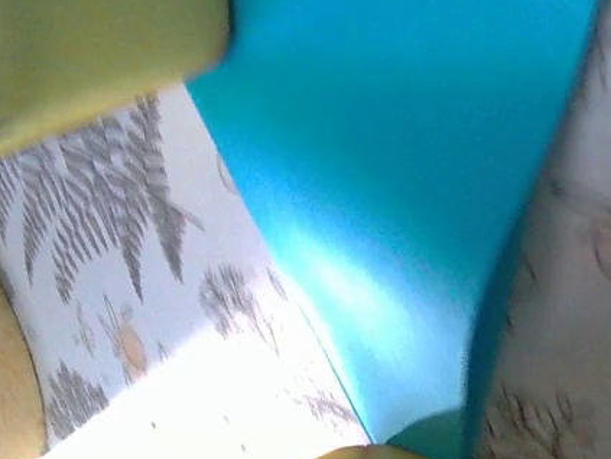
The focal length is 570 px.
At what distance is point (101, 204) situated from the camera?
137 millimetres

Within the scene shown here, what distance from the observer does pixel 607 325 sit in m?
0.060

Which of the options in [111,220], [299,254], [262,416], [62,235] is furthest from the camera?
[62,235]

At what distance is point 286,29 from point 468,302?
0.046 metres

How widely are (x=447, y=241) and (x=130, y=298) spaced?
0.092 m

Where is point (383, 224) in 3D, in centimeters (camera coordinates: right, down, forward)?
(1.1, -0.1, 7.6)

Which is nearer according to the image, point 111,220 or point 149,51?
point 149,51

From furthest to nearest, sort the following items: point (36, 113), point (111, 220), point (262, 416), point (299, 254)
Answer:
1. point (111, 220)
2. point (262, 416)
3. point (299, 254)
4. point (36, 113)

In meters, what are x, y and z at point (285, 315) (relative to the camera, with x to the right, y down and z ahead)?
(-0.003, 0.015, 0.099)

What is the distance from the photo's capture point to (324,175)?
82mm

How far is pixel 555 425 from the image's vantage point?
0.067 metres

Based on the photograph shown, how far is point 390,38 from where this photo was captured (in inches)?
2.74

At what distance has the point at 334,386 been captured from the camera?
94 mm

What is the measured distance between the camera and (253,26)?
0.283ft

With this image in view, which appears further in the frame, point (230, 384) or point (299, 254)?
point (230, 384)

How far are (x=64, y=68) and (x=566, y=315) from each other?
0.065 metres

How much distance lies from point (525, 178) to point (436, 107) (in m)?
0.014

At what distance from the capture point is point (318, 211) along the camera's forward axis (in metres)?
0.084

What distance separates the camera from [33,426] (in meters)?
0.204

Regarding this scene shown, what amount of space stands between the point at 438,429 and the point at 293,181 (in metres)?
0.042

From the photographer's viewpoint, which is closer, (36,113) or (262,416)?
(36,113)

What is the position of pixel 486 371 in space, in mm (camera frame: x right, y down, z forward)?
(24, 19, 72)
